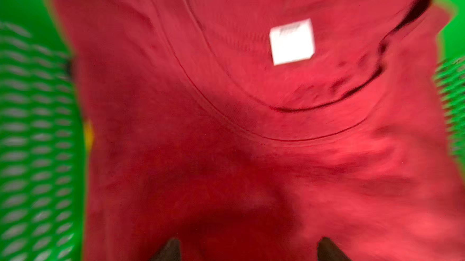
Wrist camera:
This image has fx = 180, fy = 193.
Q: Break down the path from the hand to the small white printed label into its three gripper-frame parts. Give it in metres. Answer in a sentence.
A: It needs 0.029m right, 0.094m up and 0.070m forward.
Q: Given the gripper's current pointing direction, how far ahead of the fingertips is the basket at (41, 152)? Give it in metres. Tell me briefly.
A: 0.027m from the fingertips.
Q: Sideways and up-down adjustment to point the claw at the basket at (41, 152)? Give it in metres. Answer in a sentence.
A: Shift 0.119m left and 0.039m up.
